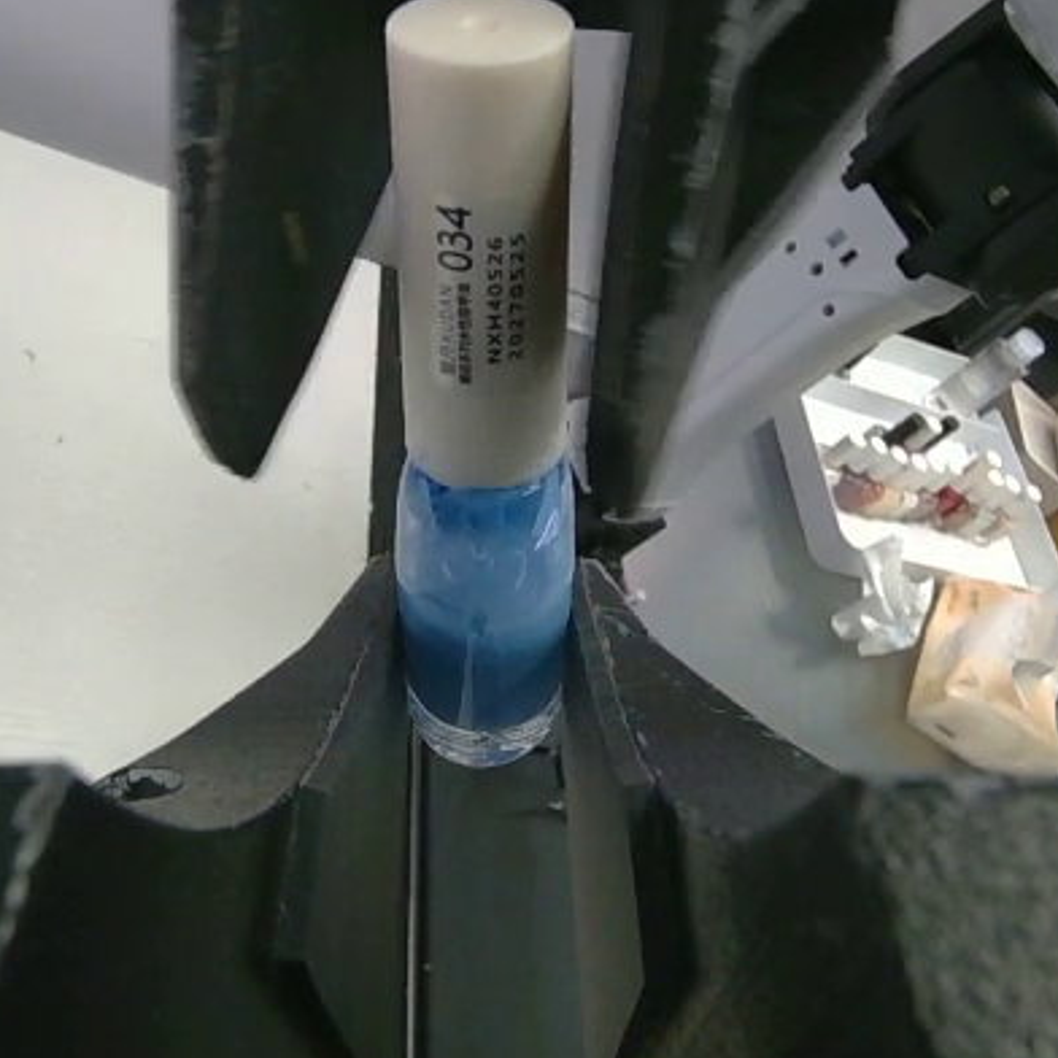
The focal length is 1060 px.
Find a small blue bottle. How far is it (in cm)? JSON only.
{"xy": [479, 58], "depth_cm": 8.0}
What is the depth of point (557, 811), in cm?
59.3
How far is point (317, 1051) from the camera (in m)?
0.073
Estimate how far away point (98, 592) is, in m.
0.537
